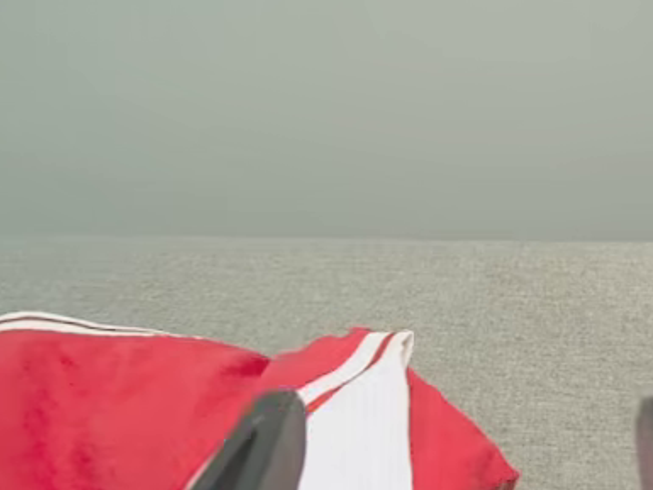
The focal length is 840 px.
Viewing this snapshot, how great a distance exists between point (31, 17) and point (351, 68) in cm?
25.4

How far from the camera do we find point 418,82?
0.624 meters

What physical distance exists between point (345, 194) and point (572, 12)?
0.736 feet

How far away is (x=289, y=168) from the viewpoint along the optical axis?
2.263 feet

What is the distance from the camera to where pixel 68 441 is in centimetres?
22.6

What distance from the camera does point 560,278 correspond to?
372 mm

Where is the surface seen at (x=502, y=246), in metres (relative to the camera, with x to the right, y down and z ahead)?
(0.089, 0.001, 0.415)

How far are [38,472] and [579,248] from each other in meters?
0.280

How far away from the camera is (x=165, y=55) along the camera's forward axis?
0.674 m

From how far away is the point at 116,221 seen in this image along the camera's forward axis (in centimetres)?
76.4

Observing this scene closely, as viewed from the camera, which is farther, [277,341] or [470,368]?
[277,341]

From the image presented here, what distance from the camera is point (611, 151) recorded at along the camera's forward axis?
60.6 cm

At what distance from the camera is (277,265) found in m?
0.418

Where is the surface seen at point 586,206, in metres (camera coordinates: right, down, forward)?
(0.200, -0.031, 0.630)

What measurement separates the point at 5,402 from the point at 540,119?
472mm

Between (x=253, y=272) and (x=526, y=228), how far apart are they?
1.014ft

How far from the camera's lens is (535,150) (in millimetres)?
621

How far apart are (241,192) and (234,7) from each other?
0.484ft

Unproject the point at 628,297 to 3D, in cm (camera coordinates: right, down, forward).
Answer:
(13.1, 2.2, 34.9)
